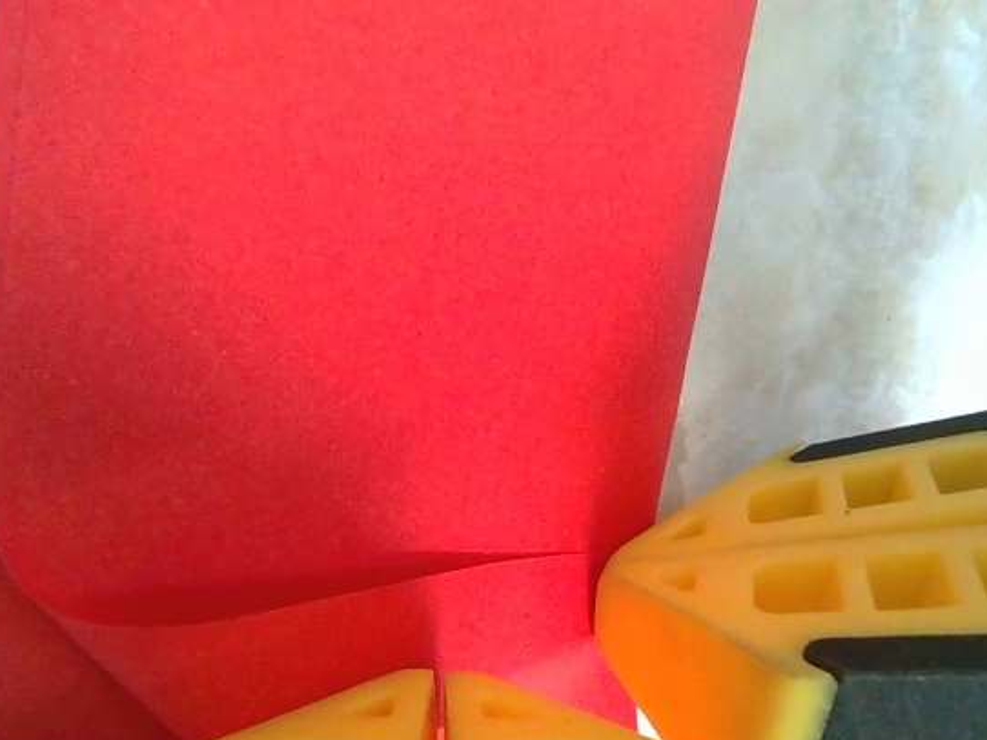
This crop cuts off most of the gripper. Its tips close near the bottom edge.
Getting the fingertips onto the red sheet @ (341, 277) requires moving 1.1cm left, 5.4cm up and 0.8cm forward.
